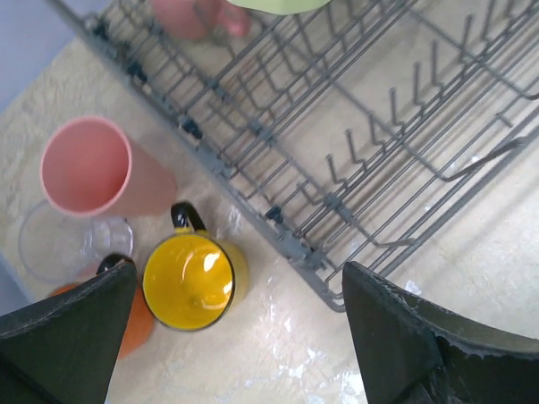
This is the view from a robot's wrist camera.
**Question:** If the yellow mug at column 189, row 281 were stacked directly on top of the pink tumbler at column 88, row 168, which way would the yellow mug at column 189, row 281 have to shift sideways in the image: right or left?
[A] left
[B] right
**Answer:** A

**Question:** If the pink cup at column 190, row 13 were nudged slightly to the left in the image, would the gap between it and the pink tumbler at column 88, row 168 in the photo shrink?
[A] yes
[B] no
**Answer:** A

**Question:** If I nudge the yellow mug at column 189, row 281 horizontally to decrease its separation from the gripper, does it move right or left?
[A] left
[B] right
**Answer:** B

